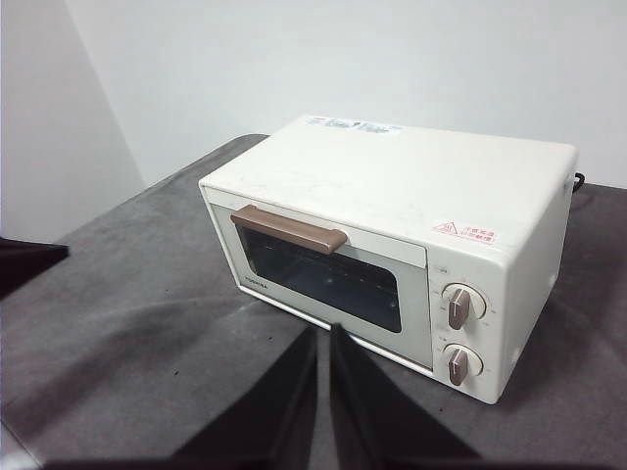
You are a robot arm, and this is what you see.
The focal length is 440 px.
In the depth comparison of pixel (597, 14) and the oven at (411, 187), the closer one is the oven at (411, 187).
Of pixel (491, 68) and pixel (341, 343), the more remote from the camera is pixel (491, 68).
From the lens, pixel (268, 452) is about 67 mm away.
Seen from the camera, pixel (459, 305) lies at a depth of 352 mm.
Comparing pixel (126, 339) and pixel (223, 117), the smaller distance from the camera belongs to pixel (126, 339).
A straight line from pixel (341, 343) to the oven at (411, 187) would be 344 mm long.
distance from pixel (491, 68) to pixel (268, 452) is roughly 787 mm
